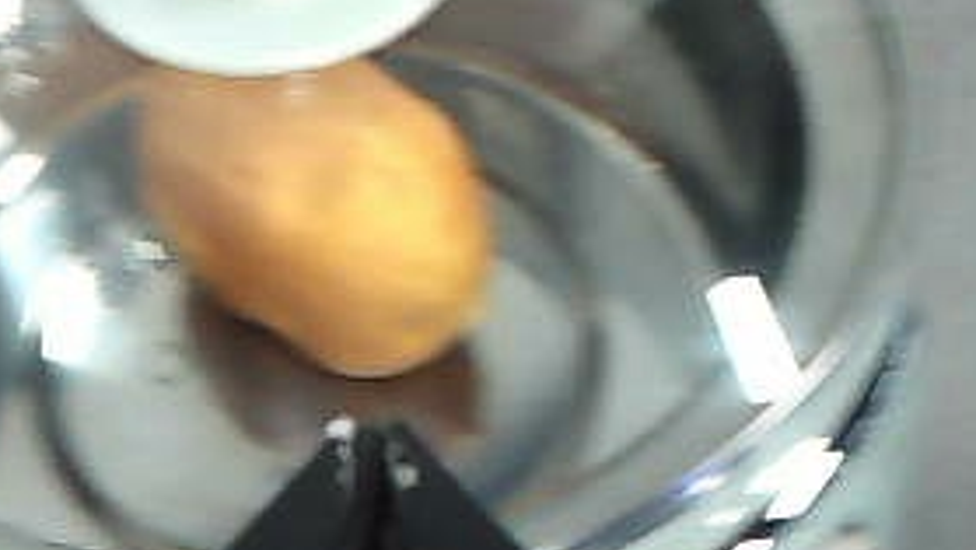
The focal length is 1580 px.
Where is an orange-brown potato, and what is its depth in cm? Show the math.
Location: (316, 215)
Opposite edges: (162, 231), (490, 213)
Apparent size = √((490 − 162)² + (231 − 213)²) = 328 px
Real size ≈ 7.3 cm
Distance = focal length × real size ÷ apparent size = 1580 × 7.3 ÷ 328 = 35.2 cm
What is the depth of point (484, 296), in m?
0.41
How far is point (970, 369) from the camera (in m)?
0.41
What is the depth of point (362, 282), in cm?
33.9
